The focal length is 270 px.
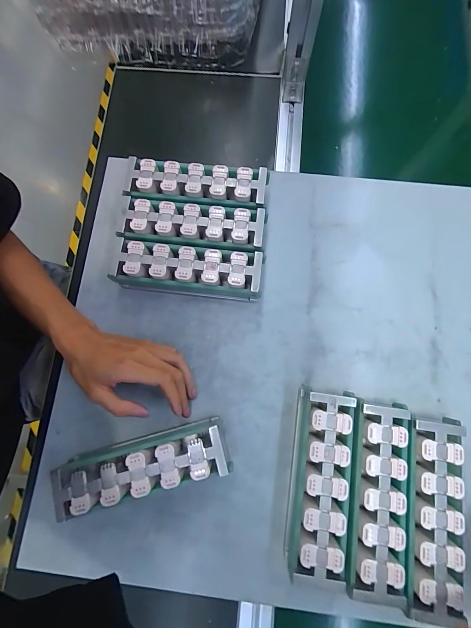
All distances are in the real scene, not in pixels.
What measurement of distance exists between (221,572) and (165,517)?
0.087 metres

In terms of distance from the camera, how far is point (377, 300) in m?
0.364

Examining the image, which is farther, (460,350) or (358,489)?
(460,350)

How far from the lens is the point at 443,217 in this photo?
0.375 metres

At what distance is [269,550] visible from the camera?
1.011 ft

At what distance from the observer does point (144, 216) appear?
1.147ft

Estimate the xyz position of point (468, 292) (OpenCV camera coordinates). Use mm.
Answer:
(323, -30, 368)

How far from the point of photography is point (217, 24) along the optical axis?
0.416 metres

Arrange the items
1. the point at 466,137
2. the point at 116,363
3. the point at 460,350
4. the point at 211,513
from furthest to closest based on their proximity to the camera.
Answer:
the point at 466,137 → the point at 460,350 → the point at 211,513 → the point at 116,363

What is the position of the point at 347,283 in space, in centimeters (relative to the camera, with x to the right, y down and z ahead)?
(15.6, -4.2, 36.9)

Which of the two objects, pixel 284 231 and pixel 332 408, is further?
pixel 284 231

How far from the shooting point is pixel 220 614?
33.0 centimetres

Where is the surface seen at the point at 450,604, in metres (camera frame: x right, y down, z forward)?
(0.211, 0.286, 0.261)

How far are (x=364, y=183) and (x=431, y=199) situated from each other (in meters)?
0.095

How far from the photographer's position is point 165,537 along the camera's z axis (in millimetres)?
317

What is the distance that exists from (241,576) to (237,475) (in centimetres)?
10.3

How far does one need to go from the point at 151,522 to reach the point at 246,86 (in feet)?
2.292

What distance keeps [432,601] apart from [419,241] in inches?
15.99

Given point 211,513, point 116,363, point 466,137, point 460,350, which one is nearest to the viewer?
point 116,363

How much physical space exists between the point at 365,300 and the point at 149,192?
0.331m

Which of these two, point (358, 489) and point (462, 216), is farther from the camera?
point (462, 216)

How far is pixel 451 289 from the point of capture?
14.56 inches

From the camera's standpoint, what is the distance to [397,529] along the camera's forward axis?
27.4 centimetres
